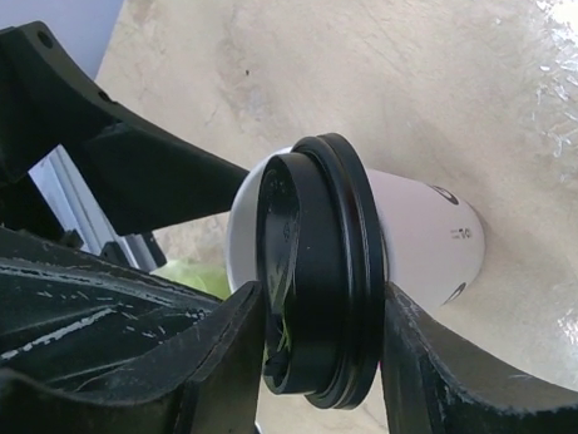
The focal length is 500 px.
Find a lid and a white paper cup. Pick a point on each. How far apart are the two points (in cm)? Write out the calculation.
Lid: pixel (320, 240), depth ≈ 14.7 cm
White paper cup: pixel (431, 227), depth ≈ 20.9 cm
Offset across the image ≈ 4.7 cm
Depth offset = 20.9 - 14.7 = 6.2 cm
Distance = √(offset across the image² + depth offset²) = √(4.7² + 6.2²) = 7.8 cm
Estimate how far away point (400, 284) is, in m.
0.18
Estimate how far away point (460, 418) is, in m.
0.06
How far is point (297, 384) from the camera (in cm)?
15.5
